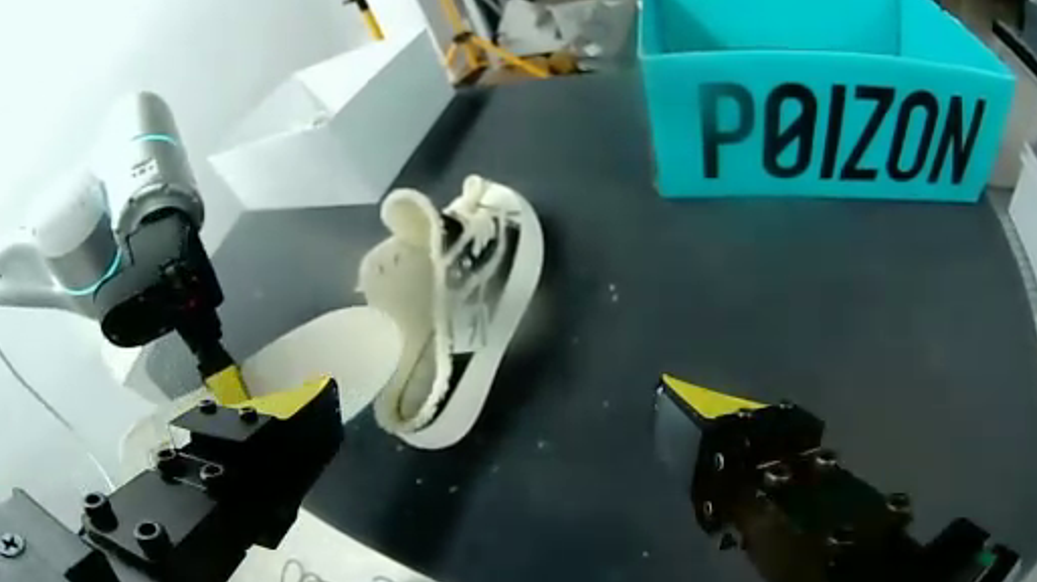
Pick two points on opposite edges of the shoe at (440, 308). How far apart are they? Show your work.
Actual size ≈ 13.4 cm
Edges: (359, 280), (514, 335)
Size in the image = √((514 - 359)² + (335 - 280)²) = 164 px
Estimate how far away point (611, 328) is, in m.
0.332
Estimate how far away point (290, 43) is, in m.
1.587
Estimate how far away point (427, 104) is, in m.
0.675
